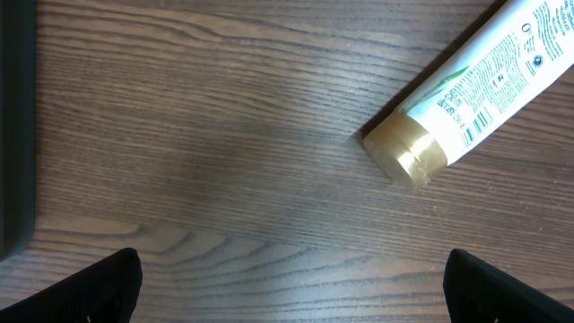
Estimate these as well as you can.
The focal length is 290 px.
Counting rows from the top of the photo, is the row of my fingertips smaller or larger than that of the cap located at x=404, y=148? larger
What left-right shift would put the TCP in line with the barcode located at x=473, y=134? right 11.1 centimeters
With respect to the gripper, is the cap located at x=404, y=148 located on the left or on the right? right
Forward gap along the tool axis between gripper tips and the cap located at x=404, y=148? approx. 8.6 centimeters
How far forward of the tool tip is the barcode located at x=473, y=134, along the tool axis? approx. 9.2 centimeters
